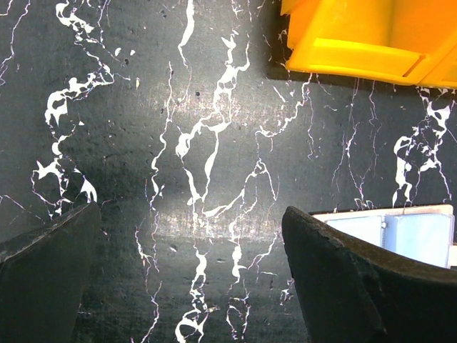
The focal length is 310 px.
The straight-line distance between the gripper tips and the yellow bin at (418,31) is twenty-five centimetres.
